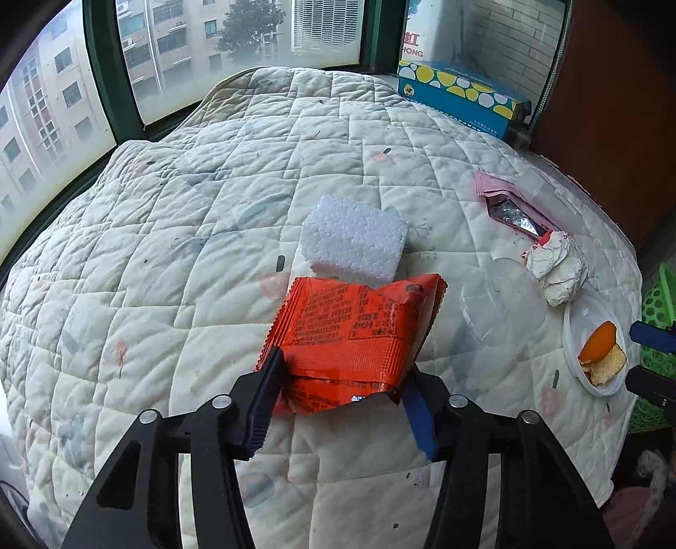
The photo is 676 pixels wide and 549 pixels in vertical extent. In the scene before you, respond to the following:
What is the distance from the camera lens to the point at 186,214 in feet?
0.653

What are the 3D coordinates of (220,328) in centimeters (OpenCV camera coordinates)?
(-7.2, 2.5, 14.7)

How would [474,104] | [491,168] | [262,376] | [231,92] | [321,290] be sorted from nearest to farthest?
[262,376], [321,290], [491,168], [474,104], [231,92]

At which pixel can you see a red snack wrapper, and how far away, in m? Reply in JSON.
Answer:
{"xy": [359, 333], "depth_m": 0.098}

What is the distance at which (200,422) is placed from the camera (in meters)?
0.064

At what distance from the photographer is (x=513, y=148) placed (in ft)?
0.958

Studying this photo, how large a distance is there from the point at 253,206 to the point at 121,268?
13.2 cm

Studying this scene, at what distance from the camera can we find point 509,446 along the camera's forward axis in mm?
58

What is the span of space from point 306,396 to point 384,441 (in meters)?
0.053

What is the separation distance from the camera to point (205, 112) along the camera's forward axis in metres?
0.309

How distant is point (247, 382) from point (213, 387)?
0.058m

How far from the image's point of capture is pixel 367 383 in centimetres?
8.6

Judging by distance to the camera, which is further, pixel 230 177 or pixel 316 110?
pixel 316 110

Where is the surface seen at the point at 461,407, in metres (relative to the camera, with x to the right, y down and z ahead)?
(0.041, 0.039, 0.072)

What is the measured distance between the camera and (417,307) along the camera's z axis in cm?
9.2

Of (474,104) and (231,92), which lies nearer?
(474,104)

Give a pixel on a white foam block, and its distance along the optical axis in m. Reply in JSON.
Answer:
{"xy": [355, 240], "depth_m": 0.150}

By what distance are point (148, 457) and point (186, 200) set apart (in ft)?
0.746

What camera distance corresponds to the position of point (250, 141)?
26.4 cm
